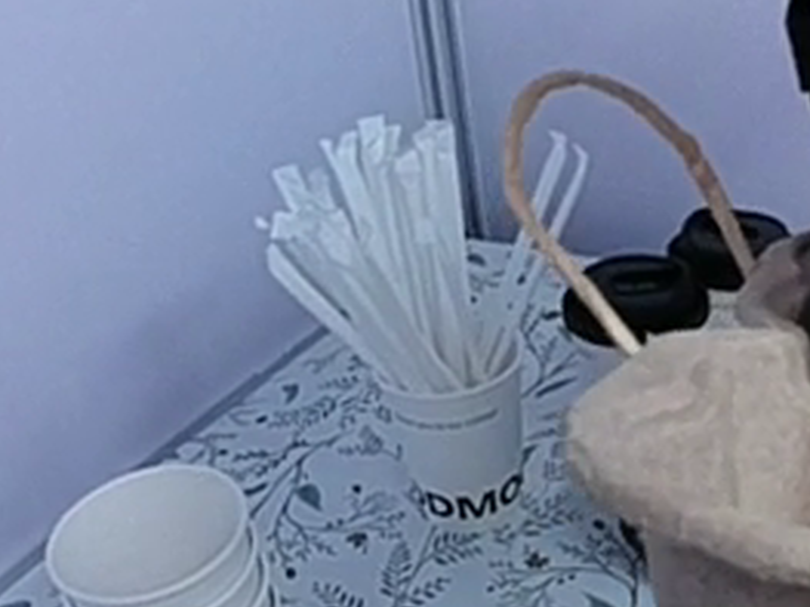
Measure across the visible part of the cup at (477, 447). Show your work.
Physical size ≈ 6.9 cm
Edges: (404, 463), (521, 439)
Size in pixels = √((521 − 404)² + (463 − 439)²) = 119 px
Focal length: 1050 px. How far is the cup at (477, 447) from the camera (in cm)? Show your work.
Distance = focal length × physical size / size in pixels = 1050 × 6.9 / 119 = 60.9 cm
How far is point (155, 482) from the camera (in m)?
0.439
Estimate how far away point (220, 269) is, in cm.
79.0
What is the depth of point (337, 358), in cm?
82.5
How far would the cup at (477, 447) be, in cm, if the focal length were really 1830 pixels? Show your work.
Distance = focal length × physical size / size in pixels = 1830 × 6.9 / 119 = 106.1 cm
